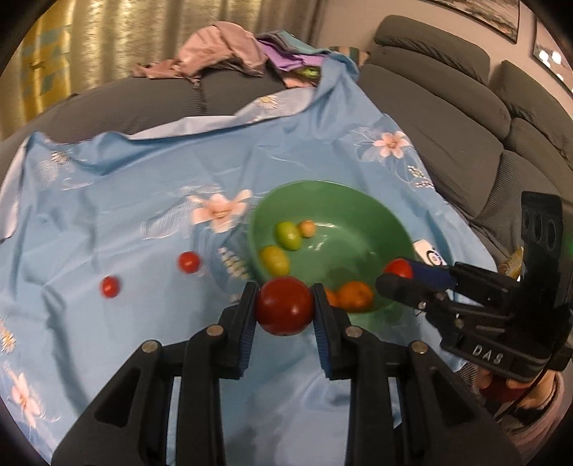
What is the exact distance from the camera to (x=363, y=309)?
0.737ft

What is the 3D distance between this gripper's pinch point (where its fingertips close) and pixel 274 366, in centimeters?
10.8

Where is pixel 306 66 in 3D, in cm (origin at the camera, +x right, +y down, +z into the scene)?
(5.8, -50.7, 52.1)

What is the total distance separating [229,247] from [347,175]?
13.89 inches

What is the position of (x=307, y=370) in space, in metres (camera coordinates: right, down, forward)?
(0.019, 0.127, 0.177)

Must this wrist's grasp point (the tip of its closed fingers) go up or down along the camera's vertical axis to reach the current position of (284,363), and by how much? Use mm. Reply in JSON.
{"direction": "down", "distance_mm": 88}

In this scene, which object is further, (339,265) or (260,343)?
(339,265)

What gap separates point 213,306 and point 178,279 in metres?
0.06

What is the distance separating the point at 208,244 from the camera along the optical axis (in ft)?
0.87

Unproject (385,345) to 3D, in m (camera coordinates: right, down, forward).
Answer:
(0.038, 0.043, 0.071)

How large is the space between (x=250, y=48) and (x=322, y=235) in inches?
20.78

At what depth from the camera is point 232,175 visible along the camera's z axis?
0.40 metres

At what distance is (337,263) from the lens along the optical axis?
306 mm

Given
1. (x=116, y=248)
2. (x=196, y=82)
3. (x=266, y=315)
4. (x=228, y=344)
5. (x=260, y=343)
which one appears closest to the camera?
(x=228, y=344)

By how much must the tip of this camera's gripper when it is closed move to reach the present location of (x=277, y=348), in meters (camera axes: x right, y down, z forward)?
(-0.009, 0.077, 0.064)

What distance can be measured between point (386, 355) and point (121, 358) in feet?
0.87

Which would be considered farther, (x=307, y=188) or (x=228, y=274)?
(x=307, y=188)

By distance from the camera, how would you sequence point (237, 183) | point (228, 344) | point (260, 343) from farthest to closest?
point (237, 183) > point (260, 343) > point (228, 344)

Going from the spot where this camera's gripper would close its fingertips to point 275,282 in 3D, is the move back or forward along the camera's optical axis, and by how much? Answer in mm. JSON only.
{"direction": "back", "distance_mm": 22}

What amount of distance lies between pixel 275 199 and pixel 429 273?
202 mm

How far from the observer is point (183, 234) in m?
0.29

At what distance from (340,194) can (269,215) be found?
4.45 inches

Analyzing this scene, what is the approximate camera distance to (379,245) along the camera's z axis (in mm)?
305

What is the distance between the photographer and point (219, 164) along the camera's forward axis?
0.42 metres

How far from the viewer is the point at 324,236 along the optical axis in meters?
0.33

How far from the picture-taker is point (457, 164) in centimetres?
53.5

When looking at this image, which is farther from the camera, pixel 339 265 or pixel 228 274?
pixel 339 265
